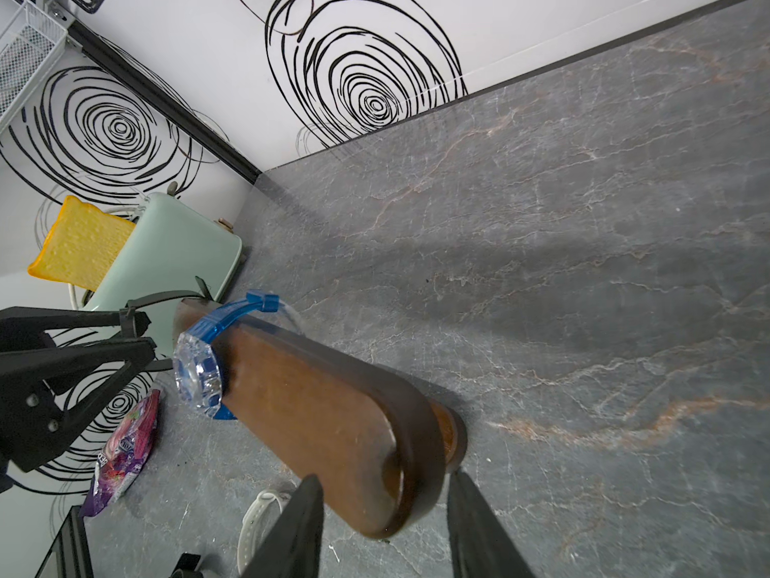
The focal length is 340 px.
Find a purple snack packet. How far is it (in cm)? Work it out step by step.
Location: (122, 457)
Opposite edges: (106, 442), (142, 467)
Apparent span = sqrt((142 - 106)**2 + (467 - 442)**2) = 44 px
Physical span ~ 6.9 cm
Distance from the camera = focal length * physical span / apparent span = 340 * 6.9 / 44 = 53.3 cm
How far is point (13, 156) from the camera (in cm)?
56.6
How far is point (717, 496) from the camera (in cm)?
15.9
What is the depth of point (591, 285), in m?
0.233
